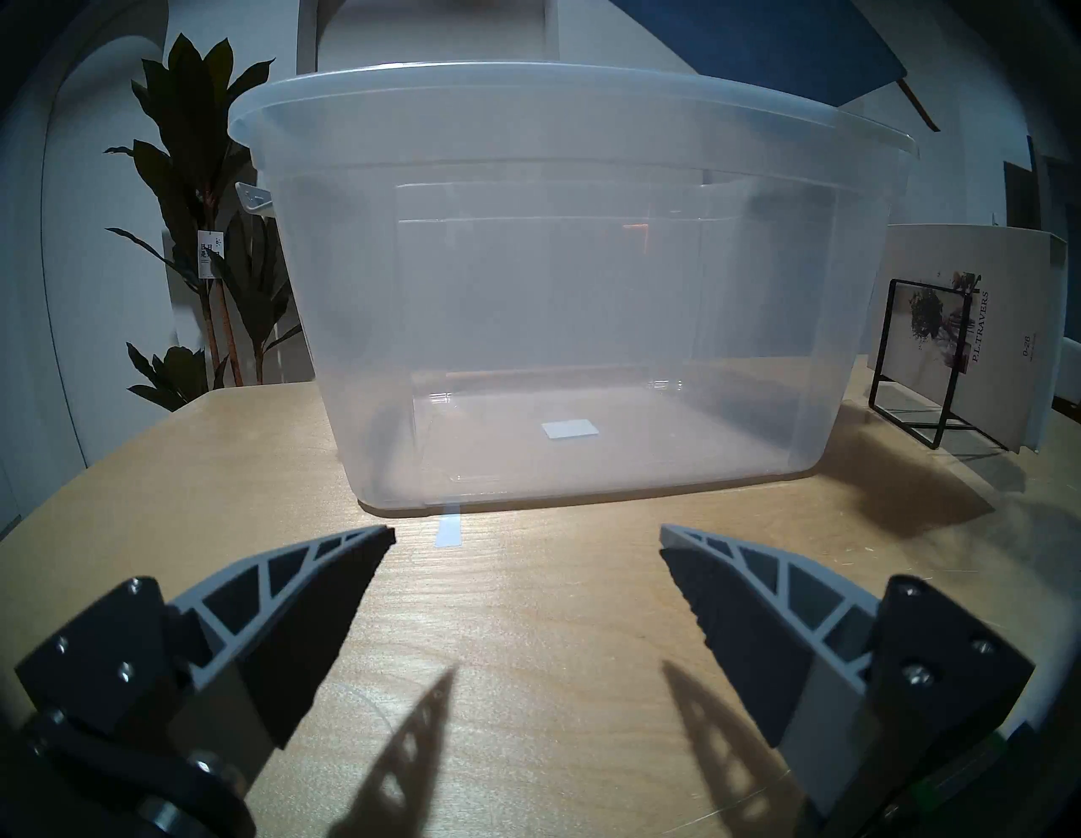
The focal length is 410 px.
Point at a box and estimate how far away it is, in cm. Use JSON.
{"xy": [585, 279], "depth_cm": 20.4}
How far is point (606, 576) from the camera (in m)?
0.20
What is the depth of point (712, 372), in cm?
23.8
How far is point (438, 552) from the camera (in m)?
0.22
